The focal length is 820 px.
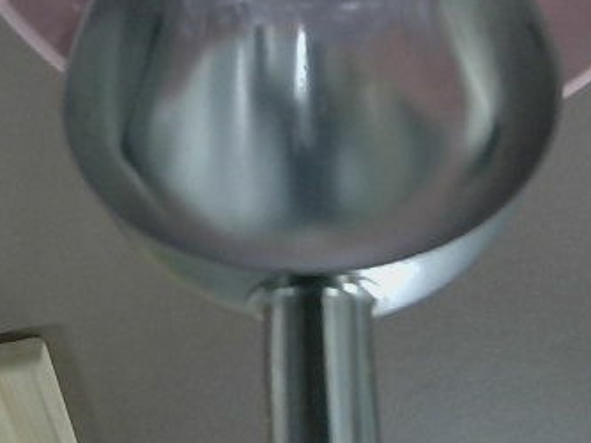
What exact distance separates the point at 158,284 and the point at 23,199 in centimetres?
6.7

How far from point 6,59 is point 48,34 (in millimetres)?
105

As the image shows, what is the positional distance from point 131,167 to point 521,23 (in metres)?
0.07

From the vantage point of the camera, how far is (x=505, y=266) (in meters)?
0.37

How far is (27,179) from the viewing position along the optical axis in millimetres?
307

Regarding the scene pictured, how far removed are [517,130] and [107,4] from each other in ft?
0.23

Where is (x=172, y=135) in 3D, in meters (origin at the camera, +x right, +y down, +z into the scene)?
(-0.018, -0.013, 0.121)

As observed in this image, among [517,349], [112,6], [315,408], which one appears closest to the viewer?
[315,408]

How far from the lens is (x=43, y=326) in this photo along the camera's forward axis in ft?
1.13

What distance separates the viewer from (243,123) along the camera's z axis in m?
0.12

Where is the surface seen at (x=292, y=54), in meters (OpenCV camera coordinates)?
(0.000, -0.025, 0.121)

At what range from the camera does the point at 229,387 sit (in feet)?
1.24

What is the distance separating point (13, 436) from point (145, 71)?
0.896 ft

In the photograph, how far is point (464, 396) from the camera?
405 mm

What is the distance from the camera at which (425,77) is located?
4.85 inches

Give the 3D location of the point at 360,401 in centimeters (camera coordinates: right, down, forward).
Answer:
(0.9, 2.4, 11.3)

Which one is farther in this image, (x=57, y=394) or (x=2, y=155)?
(x=57, y=394)

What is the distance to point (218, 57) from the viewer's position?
0.12m

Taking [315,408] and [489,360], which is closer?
[315,408]

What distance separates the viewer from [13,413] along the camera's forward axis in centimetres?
34.6

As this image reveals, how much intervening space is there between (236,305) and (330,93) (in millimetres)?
36

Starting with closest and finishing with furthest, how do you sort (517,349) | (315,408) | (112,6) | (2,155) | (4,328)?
(315,408) → (112,6) → (2,155) → (4,328) → (517,349)

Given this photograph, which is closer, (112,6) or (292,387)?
(292,387)
